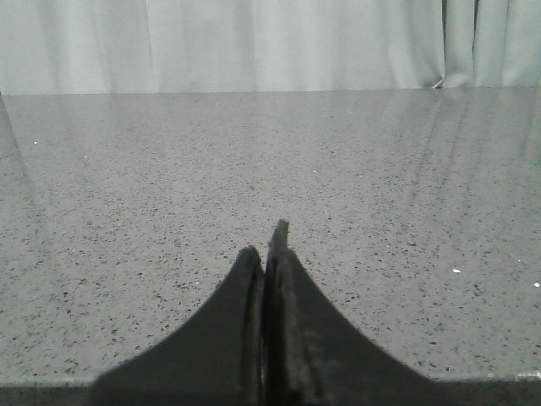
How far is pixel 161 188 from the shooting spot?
1.258ft

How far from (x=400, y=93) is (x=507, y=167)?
0.354 metres

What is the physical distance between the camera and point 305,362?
0.064 meters

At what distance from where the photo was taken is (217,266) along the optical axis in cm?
26.9

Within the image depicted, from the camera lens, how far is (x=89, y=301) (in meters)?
0.240

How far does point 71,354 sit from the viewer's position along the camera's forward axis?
0.670 ft

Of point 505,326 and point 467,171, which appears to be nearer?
point 505,326

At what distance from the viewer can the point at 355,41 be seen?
0.739 meters

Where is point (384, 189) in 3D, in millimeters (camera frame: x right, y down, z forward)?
(101, 4, 371)

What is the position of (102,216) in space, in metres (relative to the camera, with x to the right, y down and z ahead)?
(-0.136, 0.026, 0.336)

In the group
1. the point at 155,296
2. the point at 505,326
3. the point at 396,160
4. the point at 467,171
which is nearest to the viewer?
the point at 505,326

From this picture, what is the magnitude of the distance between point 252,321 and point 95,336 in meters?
0.166

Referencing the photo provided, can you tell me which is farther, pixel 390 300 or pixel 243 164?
pixel 243 164

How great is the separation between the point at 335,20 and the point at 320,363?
2.422 feet

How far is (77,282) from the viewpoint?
256 millimetres

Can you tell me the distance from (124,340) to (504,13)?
793 millimetres

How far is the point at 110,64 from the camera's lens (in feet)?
2.489

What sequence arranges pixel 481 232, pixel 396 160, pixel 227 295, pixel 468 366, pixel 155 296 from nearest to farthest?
pixel 227 295 < pixel 468 366 < pixel 155 296 < pixel 481 232 < pixel 396 160

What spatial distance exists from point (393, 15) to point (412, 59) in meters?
0.085

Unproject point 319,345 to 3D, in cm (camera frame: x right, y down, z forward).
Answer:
(0.8, 2.6, 6.8)

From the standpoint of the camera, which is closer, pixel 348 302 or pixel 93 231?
pixel 348 302

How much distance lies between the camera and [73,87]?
780 mm

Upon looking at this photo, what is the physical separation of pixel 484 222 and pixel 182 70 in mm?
597
